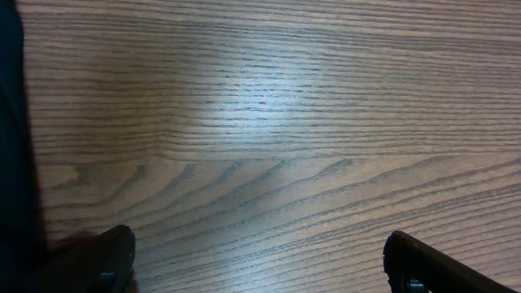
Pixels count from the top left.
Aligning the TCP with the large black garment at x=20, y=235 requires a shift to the left.
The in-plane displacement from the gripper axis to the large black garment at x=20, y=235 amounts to 5.2 inches to the left and 1.4 inches down.
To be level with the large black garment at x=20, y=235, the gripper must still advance 1.5 inches.
